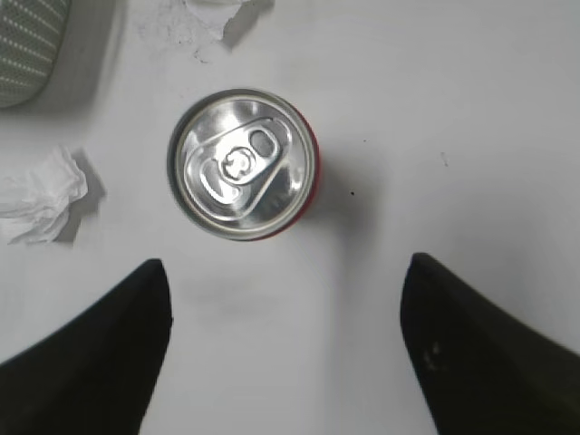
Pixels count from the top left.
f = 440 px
Question: Pick the farther one: the spot at (x=526, y=199) or the spot at (x=509, y=410).
Answer: The spot at (x=526, y=199)

Question: Quick one: depth of the spot at (x=38, y=115)?
Answer: 0.317 m

Question: Work out how far the spot at (x=250, y=256) is from the camera's viewpoint.
Answer: 0.301 m

